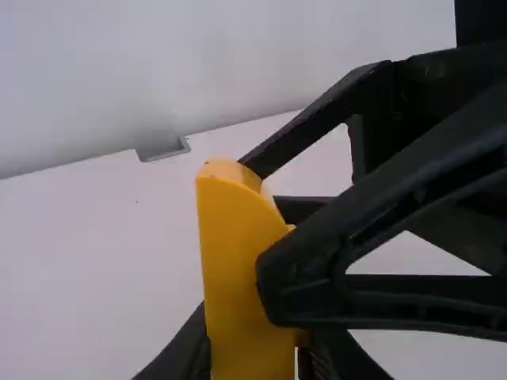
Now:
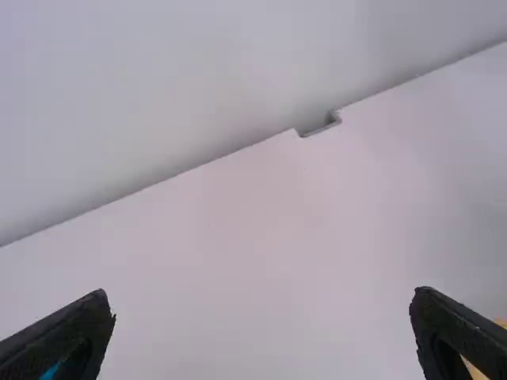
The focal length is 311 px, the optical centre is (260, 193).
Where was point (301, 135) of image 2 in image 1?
[141, 159]
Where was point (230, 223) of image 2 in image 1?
[18, 269]
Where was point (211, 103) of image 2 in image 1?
[16, 101]
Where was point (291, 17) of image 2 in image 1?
[135, 22]
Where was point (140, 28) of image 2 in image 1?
out of view
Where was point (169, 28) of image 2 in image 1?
out of view
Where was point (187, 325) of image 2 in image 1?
out of view
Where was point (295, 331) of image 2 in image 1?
out of view
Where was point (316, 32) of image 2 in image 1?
[167, 46]
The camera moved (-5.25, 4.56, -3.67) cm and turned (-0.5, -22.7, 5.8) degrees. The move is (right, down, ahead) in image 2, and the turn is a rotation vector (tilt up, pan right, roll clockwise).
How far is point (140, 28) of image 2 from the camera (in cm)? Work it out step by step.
In image 1: out of view, so can't triangulate
Estimated depth ≈ 34.5 cm
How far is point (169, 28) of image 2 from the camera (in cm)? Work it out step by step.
In image 1: out of view, so can't triangulate
Estimated depth ≈ 35.3 cm
